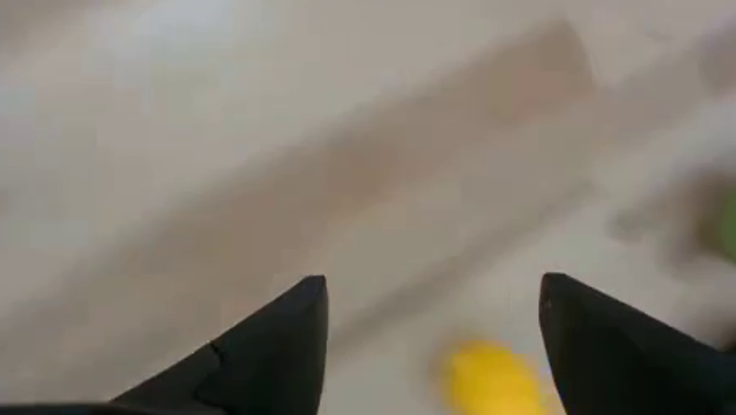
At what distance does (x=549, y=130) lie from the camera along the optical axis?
302mm

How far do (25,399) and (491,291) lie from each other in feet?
0.771

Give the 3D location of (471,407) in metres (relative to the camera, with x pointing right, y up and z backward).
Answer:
(0.051, -0.098, -0.261)

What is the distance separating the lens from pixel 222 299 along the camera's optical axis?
0.265 metres

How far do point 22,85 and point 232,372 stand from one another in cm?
23.0

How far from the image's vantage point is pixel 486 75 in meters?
0.291

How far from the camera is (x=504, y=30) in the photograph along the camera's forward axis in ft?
0.956

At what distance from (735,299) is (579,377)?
330mm

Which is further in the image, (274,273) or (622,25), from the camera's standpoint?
(622,25)

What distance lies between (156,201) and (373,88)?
0.392ft

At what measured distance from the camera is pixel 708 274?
0.336 meters

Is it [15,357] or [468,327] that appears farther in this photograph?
[468,327]

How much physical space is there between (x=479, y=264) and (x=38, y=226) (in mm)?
218

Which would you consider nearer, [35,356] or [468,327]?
[35,356]

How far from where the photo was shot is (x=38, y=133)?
0.790 feet

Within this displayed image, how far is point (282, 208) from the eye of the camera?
10.60 inches

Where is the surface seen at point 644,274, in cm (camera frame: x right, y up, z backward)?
(17.0, -4.1, -32.4)

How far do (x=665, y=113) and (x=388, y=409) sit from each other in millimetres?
240

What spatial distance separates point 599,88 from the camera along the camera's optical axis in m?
0.308

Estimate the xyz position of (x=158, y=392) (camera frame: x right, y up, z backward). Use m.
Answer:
(-0.024, -0.021, -0.063)

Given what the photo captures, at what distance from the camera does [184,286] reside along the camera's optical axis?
0.855ft
